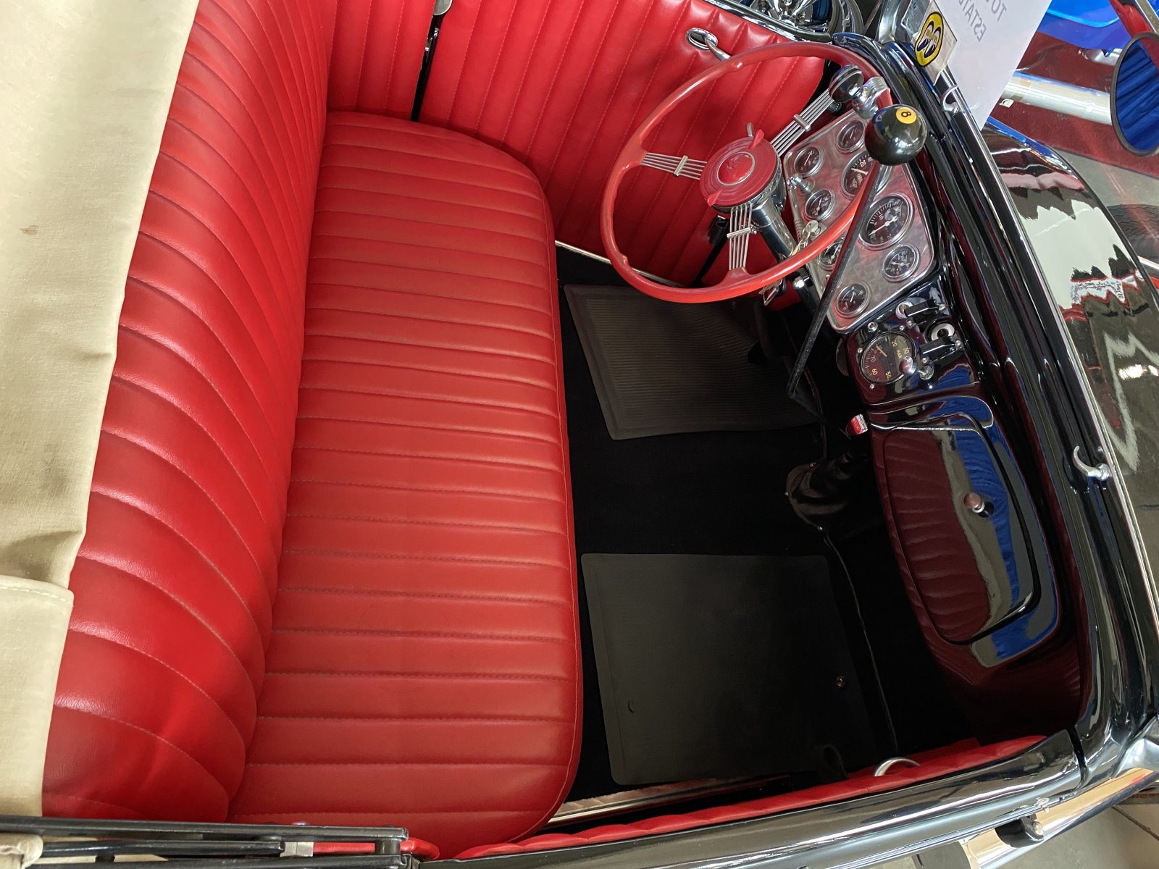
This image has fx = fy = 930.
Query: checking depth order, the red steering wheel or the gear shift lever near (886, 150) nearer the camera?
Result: The gear shift lever
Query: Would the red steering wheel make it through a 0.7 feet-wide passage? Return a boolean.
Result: False
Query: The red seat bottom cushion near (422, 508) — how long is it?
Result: 3 feet
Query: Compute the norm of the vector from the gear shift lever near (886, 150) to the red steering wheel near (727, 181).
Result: 1 foot
